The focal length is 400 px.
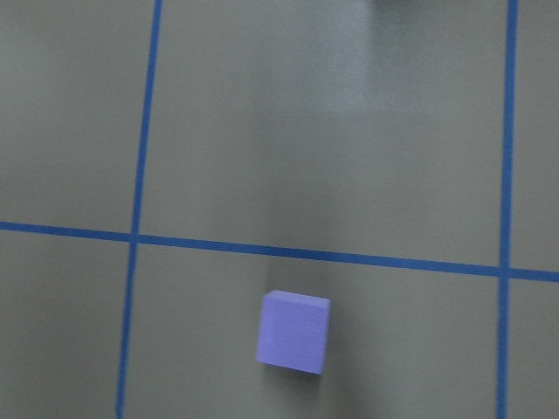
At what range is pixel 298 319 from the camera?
0.374 meters

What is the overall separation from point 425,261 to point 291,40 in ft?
0.936

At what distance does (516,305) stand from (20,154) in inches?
23.32

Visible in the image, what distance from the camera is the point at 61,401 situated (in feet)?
1.538

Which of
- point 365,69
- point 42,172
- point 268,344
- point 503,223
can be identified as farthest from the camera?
point 42,172

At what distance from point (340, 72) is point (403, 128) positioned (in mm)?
94

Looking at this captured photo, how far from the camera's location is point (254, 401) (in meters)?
0.434

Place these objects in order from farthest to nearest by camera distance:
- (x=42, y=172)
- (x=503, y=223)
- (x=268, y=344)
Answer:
(x=42, y=172) → (x=503, y=223) → (x=268, y=344)

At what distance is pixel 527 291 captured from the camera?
401 mm

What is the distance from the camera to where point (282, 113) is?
45.4 centimetres

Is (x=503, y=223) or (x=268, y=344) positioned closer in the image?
(x=268, y=344)

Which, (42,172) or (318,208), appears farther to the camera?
(42,172)

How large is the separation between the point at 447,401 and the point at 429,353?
4.9 centimetres

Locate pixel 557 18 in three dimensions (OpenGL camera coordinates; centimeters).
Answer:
(28.9, 19.7, -41.5)

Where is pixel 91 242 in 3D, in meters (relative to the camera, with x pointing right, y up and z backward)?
(-0.224, -0.041, -0.478)

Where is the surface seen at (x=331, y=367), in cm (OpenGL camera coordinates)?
(5.5, -16.9, -42.4)

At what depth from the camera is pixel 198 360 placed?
1.465 feet

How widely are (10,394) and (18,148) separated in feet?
0.983

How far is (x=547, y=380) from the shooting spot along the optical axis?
0.392 meters

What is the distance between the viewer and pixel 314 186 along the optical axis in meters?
0.442

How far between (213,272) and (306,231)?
114 mm

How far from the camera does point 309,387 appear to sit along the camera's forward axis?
426mm
